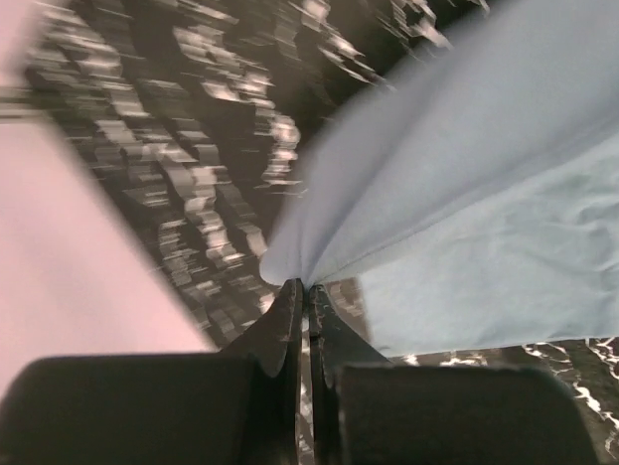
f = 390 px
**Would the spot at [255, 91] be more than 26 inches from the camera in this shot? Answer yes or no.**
no

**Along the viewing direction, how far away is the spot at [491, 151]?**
11.2 inches from the camera.

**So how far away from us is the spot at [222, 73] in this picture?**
Approximately 14.4 inches.

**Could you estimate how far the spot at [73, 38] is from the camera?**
15.8 inches, roughly.

